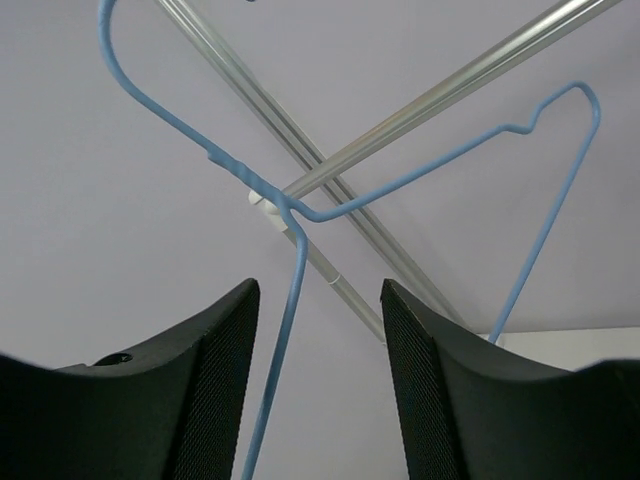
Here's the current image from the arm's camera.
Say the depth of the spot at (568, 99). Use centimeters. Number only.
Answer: 44.6
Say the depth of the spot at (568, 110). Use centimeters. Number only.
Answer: 45.4
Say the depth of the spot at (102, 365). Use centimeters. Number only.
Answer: 7.4
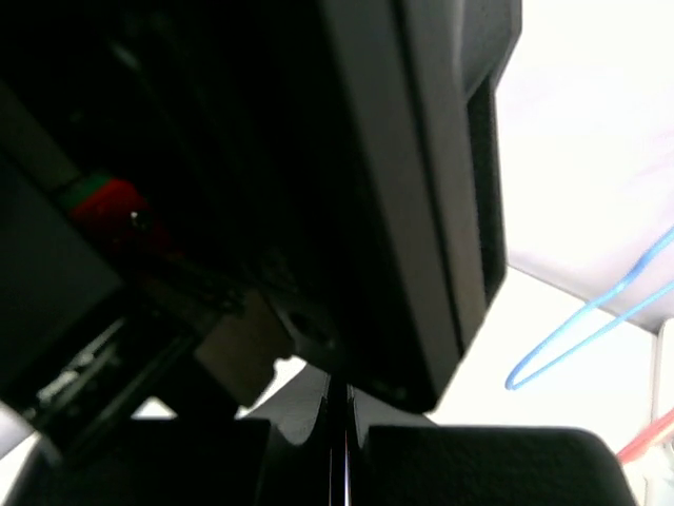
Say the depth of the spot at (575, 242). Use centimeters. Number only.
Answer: 58.0
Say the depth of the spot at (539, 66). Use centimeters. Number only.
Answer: 45.2
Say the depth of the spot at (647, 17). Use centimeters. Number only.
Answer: 36.9
